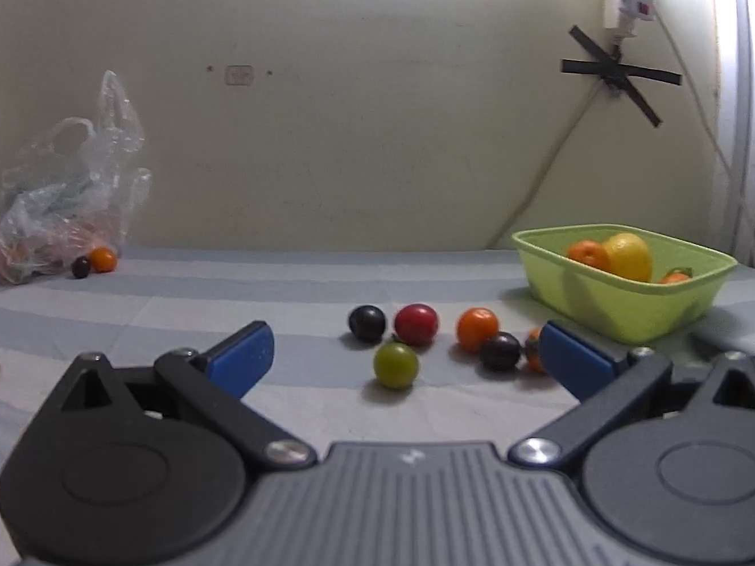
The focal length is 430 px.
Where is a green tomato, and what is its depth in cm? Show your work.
Position in the image: (396, 366)
Edge pixels: (373, 365), (419, 365)
Span in the image = 419 − 373 = 46 px
Real span ≈ 2.5 cm
Depth = focal length × real span ÷ span in the image = 430 × 2.5 ÷ 46 = 23.4 cm
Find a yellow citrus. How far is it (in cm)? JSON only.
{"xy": [630, 257], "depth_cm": 30.8}
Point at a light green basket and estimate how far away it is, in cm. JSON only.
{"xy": [630, 312], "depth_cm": 25.9}
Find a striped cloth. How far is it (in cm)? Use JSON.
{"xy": [166, 298], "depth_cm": 32.2}
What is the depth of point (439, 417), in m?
0.205
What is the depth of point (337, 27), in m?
0.460
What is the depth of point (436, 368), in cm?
25.1
